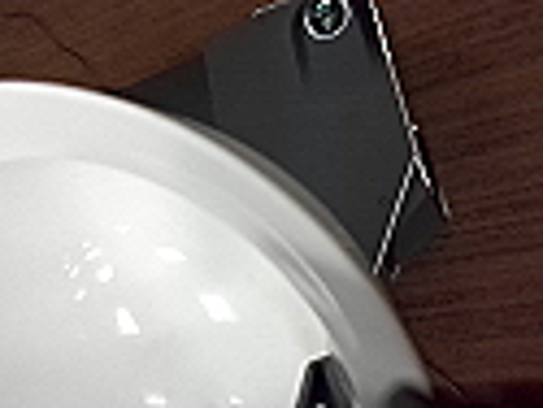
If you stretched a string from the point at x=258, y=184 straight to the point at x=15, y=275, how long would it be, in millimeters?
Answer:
Around 109 millimeters
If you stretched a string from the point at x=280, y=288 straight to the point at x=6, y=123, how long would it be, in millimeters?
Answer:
Around 110 millimeters
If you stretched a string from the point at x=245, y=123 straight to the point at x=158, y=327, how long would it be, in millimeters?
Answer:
Around 372 millimeters
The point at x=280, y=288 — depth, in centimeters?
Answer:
Around 15 centimeters
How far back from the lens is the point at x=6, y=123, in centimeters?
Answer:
Around 14 centimeters
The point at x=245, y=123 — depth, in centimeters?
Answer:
Around 50 centimeters
